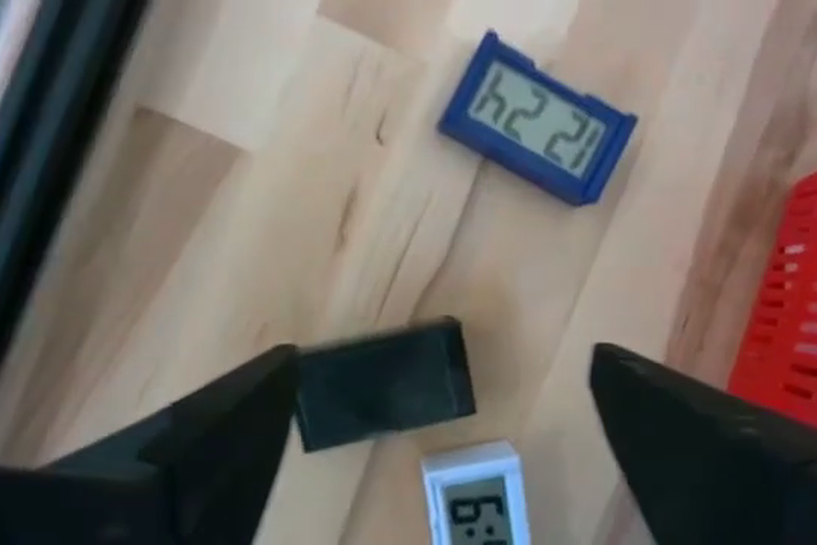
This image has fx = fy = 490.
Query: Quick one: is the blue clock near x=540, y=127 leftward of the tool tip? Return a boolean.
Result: False
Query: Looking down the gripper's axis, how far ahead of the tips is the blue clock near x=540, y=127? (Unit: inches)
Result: 3
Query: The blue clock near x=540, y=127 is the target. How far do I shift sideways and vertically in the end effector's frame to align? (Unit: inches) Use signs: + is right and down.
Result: [1, -2]
